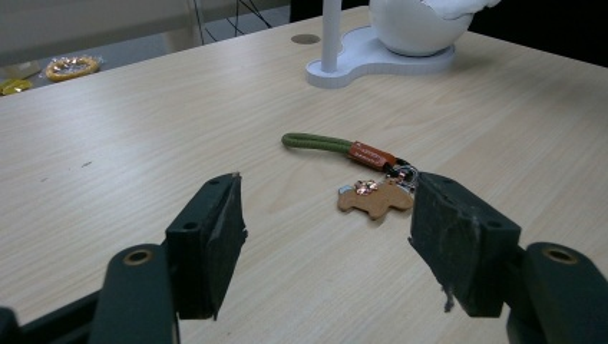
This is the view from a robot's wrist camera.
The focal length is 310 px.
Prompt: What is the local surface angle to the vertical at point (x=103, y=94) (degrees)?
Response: ~90°.

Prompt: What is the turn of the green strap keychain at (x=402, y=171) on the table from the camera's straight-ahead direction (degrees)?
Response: ~64°.

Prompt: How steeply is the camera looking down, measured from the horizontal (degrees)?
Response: ~42°.

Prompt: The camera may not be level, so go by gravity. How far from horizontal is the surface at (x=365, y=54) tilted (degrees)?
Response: ~0°.

